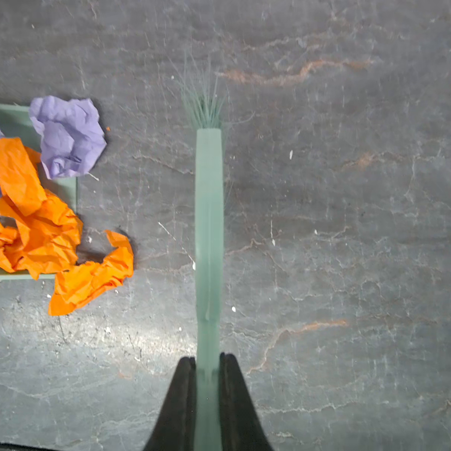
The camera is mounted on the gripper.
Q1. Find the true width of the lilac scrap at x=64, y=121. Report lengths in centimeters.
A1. 5.5 cm.

